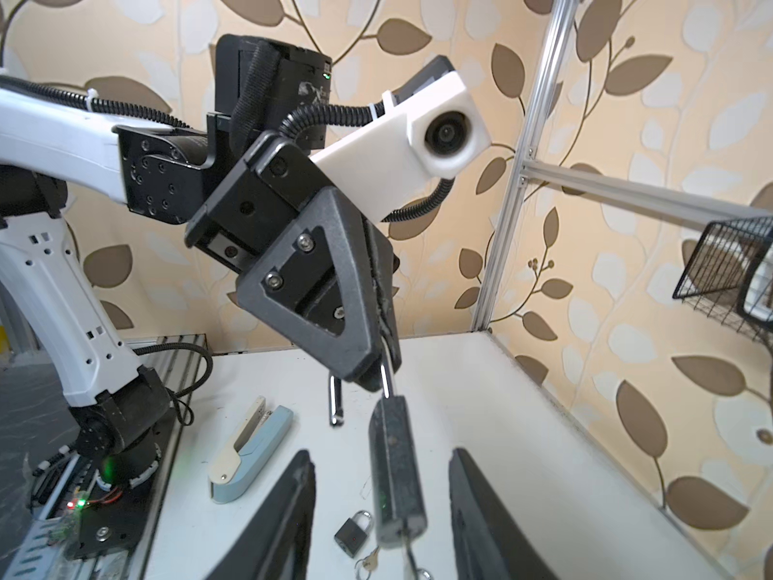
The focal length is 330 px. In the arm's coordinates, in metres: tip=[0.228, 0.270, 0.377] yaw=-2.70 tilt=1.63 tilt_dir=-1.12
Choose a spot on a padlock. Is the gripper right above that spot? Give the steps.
Padlock: pixel (350, 536)
Where the gripper would land: (379, 467)
Gap right in the image: about 0.015 m, after correcting for the viewing angle (in raw pixels, the point is left of the landing spot)
Gap up in the image: about 0.191 m, after correcting for the viewing angle (in raw pixels, the point is below the landing spot)
Image right, in the arm's axes = (cos(yaw), sin(yaw)) = (cos(-2.70), sin(-2.70)) = (-0.904, -0.427)
Image up, in the arm's axes = (-sin(yaw), cos(yaw)) = (0.427, -0.904)
Move = gap right * image right + gap up * image up = 0.015 * (-0.904, -0.427) + 0.191 * (0.427, -0.904) = (0.068, -0.179) m
New position = tip + move = (0.228, 0.270) + (0.068, -0.179) = (0.296, 0.091) m
Length of the move = sqrt(0.068^2 + (-0.179)^2) = 0.191 m
Lined up (within 0.02 m)? 0.191 >= 0.02, so no
